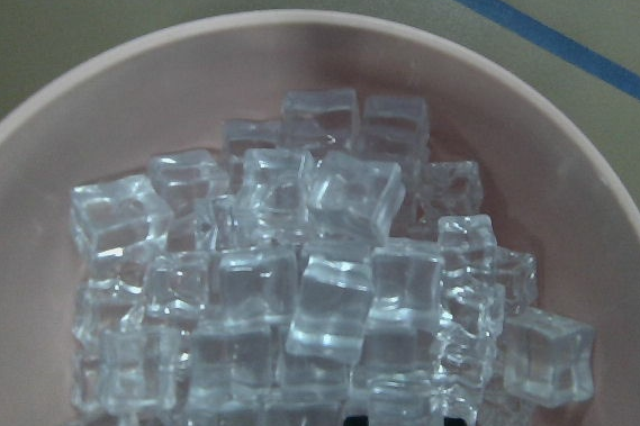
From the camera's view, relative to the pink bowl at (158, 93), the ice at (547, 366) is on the right.
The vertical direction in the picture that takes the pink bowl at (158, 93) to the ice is down.
